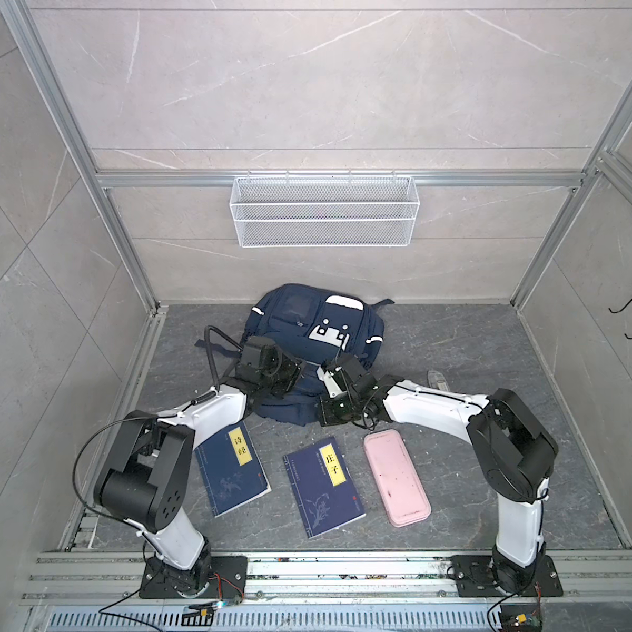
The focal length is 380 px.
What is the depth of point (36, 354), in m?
0.764
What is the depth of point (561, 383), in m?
1.096
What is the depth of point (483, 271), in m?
1.181
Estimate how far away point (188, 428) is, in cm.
49.6
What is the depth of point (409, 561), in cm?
78.1
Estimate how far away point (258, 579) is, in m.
0.763
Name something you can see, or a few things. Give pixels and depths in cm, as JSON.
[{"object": "white wire mesh basket", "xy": [343, 216], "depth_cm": 90.1}, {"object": "aluminium front rail", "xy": [244, 588], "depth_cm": 73.8}]
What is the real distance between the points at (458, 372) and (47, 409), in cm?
99.8
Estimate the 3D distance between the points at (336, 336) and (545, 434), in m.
0.635
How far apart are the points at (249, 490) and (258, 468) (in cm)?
4.9
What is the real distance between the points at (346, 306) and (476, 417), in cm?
66.3
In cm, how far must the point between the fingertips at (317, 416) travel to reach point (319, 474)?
13.2
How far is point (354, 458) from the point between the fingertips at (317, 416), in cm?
13.2
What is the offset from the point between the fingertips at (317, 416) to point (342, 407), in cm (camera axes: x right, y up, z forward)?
5.3, 4.4, -12.4
